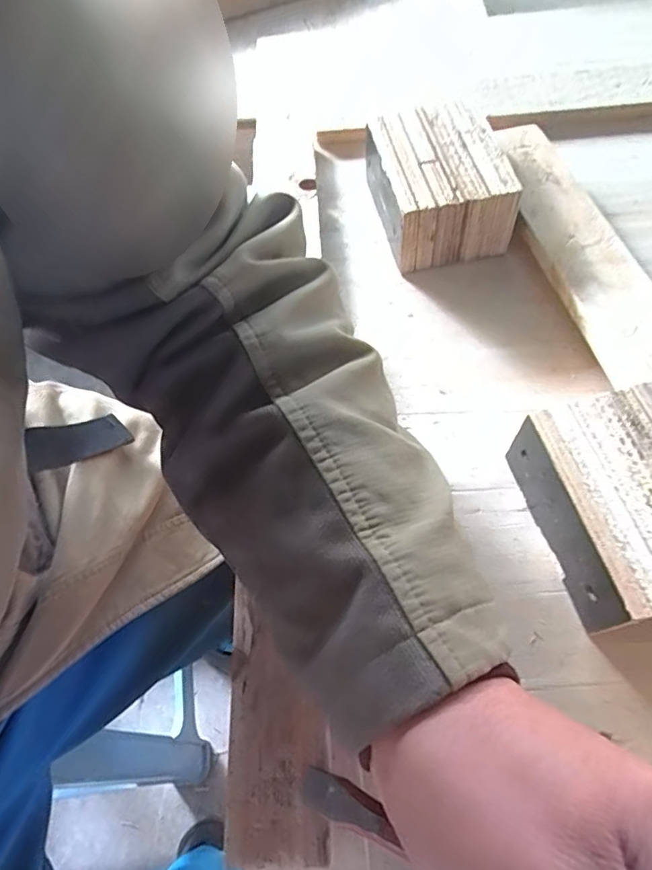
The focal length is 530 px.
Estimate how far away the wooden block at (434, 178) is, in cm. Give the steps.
Opposite edges: (441, 103), (441, 266)
Physical size ≈ 13.5 cm
Apparent size = 266 - 103 = 163 px
Depth = focal length × physical size / apparent size = 530 × 13.5 / 163 = 43.9 cm
